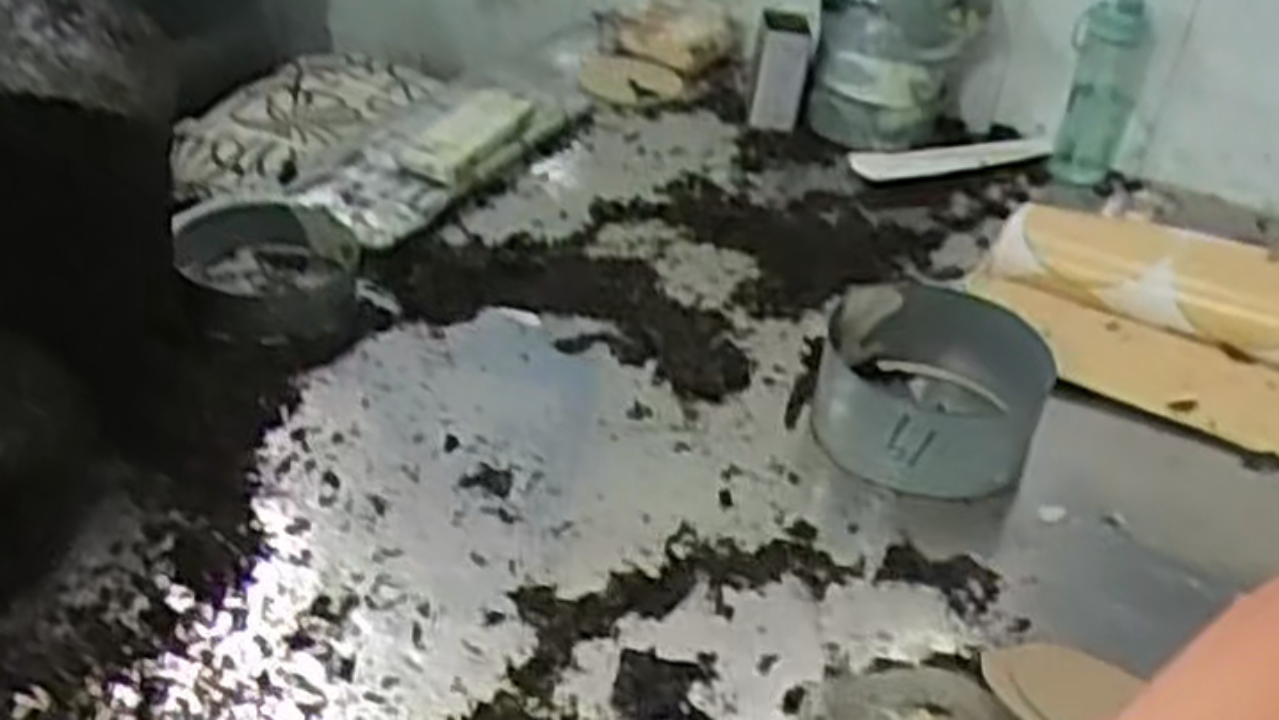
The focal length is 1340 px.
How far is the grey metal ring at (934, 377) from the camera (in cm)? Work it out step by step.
Endpoints: (814, 386), (1052, 386)
True size: about 20.8 cm
Apparent size = 1052 - 814 = 238 px
Distance from the camera = focal length * true size / apparent size = 1340 * 20.8 / 238 = 117.1 cm
